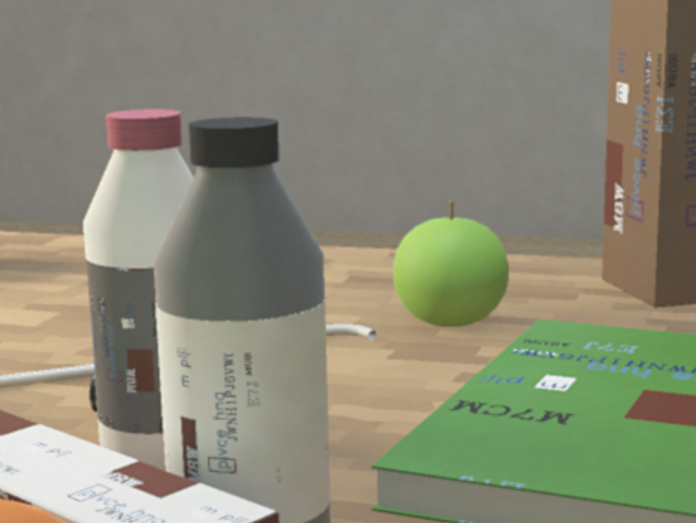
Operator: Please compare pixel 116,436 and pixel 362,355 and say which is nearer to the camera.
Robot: pixel 116,436
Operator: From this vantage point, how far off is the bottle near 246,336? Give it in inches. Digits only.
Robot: 17.2
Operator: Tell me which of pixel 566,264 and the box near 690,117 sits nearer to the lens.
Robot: box near 690,117
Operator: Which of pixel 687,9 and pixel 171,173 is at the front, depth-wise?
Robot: pixel 171,173
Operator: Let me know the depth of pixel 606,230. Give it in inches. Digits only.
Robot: 33.2
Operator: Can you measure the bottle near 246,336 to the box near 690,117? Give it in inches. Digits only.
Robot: 16.3
